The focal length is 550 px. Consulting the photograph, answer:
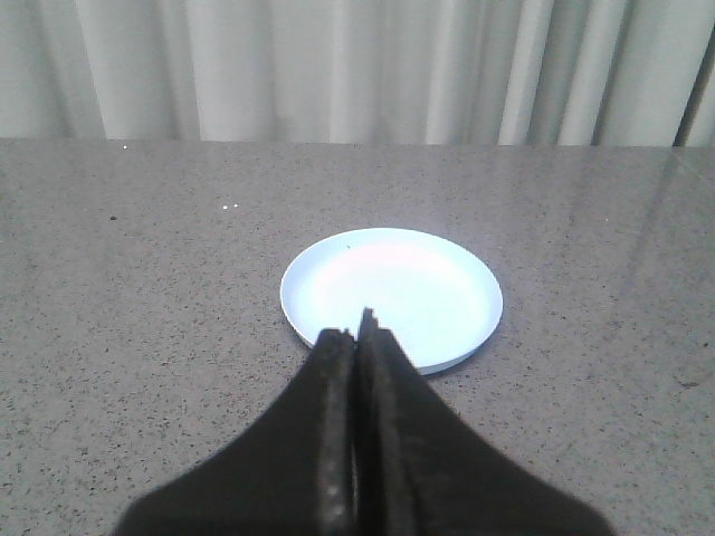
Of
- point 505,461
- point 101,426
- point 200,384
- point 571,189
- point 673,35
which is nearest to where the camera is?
point 505,461

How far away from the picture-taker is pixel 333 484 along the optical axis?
64 millimetres

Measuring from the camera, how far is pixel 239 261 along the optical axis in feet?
1.701

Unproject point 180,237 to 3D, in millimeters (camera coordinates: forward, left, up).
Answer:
(551, 179, 6)

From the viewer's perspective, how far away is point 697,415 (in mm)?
373

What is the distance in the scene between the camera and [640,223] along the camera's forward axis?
0.587 meters

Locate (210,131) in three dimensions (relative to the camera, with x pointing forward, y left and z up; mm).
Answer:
(742, 200, 151)

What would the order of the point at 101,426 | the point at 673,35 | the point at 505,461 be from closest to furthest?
the point at 505,461 → the point at 101,426 → the point at 673,35

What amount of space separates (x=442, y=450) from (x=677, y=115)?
81.4cm

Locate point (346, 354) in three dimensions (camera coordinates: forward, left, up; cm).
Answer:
(10.6, 0.2, -2.1)

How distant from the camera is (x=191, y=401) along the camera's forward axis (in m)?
0.380

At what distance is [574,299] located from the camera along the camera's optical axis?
0.477 meters

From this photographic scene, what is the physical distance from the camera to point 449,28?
0.672 m

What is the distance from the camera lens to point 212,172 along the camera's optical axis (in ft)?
2.202

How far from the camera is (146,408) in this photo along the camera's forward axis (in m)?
0.374

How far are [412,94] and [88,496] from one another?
0.587 meters

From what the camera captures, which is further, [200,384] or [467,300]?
[467,300]

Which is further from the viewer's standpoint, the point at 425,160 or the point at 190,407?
the point at 425,160

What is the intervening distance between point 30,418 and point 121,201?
0.969 ft

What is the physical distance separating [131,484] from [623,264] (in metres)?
0.450

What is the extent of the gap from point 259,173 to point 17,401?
1.209ft

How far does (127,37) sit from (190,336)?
0.438 meters

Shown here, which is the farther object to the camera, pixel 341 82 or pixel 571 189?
pixel 341 82
